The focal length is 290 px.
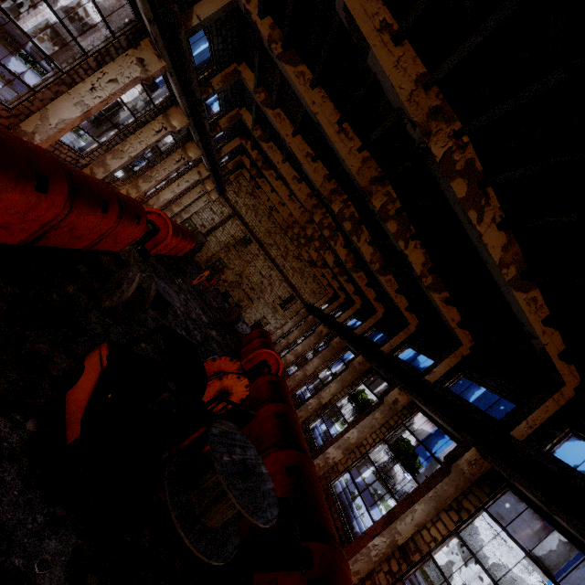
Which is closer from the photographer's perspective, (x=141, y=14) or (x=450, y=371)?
(x=141, y=14)

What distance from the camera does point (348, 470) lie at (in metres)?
12.6

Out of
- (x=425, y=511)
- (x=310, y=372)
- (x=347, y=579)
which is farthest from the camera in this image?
(x=310, y=372)

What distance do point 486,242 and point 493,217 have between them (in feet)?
2.41

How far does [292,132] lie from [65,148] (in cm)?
1045

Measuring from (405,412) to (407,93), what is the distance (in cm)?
1225

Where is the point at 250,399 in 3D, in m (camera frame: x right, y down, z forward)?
(-1.88, 4.85, 13.22)

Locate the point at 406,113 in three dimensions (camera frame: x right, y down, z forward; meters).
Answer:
(3.00, -4.71, 7.71)

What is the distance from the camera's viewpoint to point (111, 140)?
1399 centimetres

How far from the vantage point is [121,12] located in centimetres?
3064

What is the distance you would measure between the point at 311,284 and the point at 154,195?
1934cm

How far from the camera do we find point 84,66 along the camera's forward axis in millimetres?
9781

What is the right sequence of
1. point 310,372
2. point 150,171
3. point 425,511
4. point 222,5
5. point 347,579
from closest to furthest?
1. point 347,579
2. point 425,511
3. point 222,5
4. point 150,171
5. point 310,372

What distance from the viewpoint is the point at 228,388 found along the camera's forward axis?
33.2 ft

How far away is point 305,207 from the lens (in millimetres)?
20875

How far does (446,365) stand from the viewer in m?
13.8

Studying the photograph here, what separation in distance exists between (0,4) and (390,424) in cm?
1769

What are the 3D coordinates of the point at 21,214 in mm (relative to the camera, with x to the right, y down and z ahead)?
(-5997, -1729, 6473)

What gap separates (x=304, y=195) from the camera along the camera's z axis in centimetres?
2077

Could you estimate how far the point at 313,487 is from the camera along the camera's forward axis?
25.7ft

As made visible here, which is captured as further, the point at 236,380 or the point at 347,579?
the point at 236,380

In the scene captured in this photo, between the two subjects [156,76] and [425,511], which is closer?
[425,511]

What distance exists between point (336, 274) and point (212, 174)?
13.7 meters
